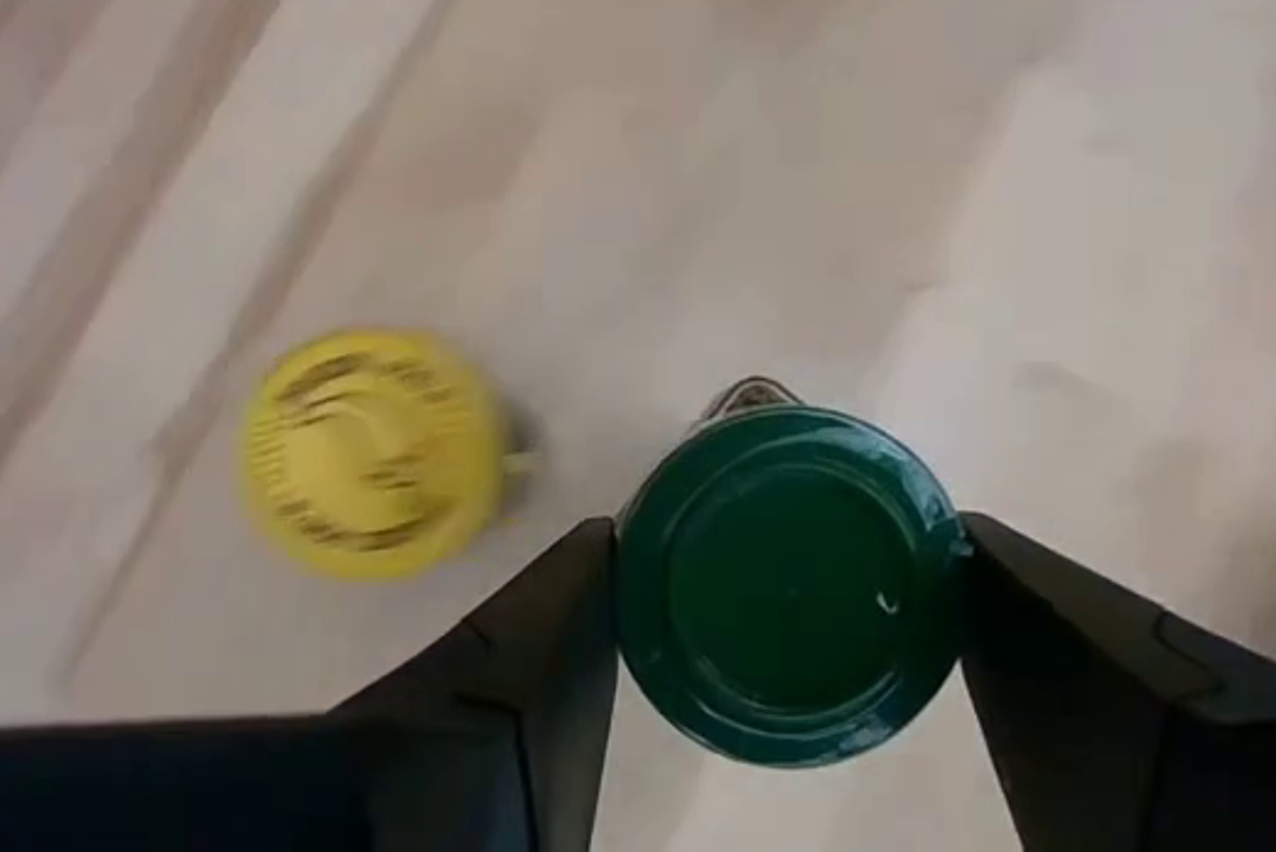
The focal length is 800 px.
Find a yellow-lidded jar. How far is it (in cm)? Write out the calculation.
Location: (369, 426)
Edge pixels: (241, 454), (501, 454)
Size in the image = 501 - 241 = 260 px
Real size: about 4.8 cm
Depth = focal length * real size / size in the image = 800 * 4.8 / 260 = 14.8 cm
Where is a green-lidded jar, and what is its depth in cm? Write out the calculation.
Location: (788, 536)
Edge pixels: (670, 717), (912, 453)
Size in the image = sqrt((912 - 670)^2 + (717 - 453)^2) = 358 px
Real size: about 4.4 cm
Depth = focal length * real size / size in the image = 800 * 4.4 / 358 = 9.8 cm
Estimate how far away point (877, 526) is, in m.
0.10
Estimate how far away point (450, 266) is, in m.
0.26
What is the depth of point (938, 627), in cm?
9.7
